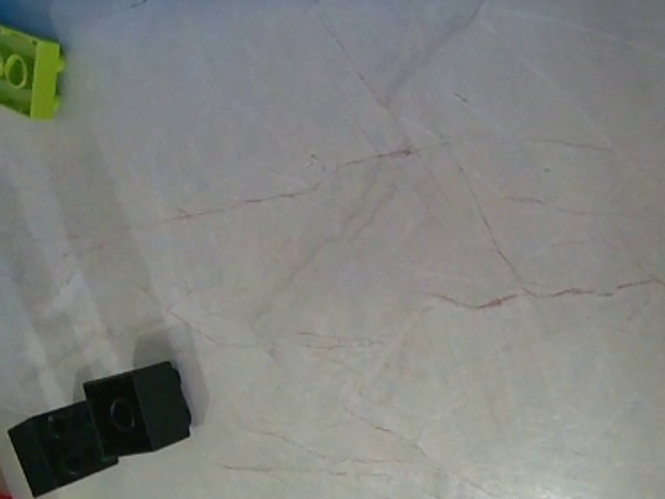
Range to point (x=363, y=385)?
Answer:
23.6 cm
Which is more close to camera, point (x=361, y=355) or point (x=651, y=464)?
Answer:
point (x=651, y=464)
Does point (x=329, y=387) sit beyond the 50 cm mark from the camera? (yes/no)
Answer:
no
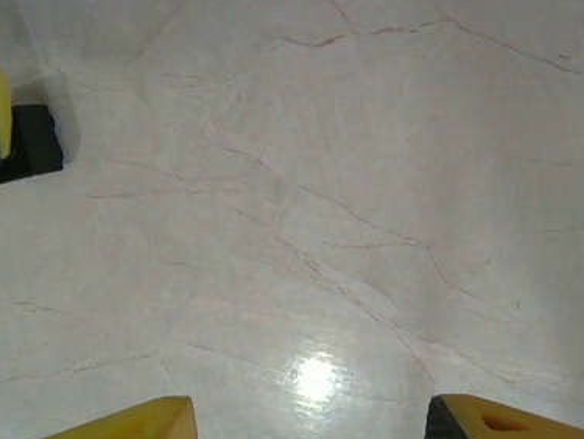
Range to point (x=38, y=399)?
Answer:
33.0 cm
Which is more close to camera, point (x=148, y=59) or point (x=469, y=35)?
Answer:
point (x=469, y=35)
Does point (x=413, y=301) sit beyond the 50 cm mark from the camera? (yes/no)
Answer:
no
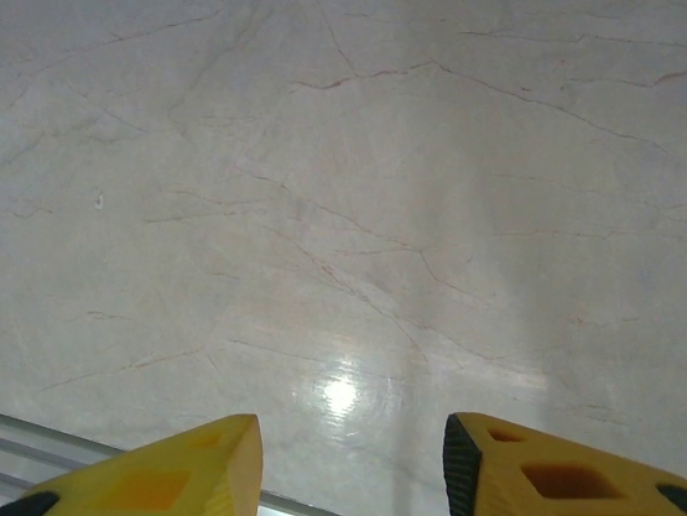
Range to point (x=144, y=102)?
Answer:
26.5 cm
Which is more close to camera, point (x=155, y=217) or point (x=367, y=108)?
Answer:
point (x=367, y=108)
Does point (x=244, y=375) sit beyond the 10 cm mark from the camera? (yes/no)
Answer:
yes
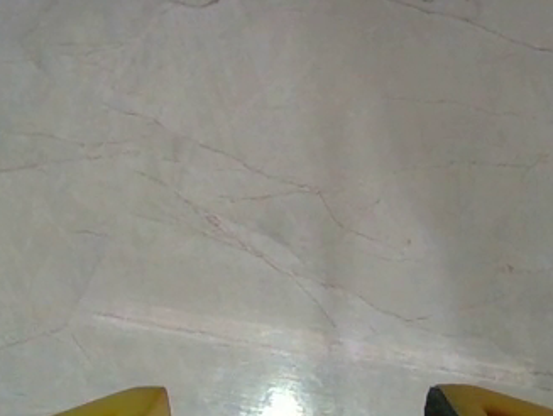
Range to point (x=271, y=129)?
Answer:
27.1 cm
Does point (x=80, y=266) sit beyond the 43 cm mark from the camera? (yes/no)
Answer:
no
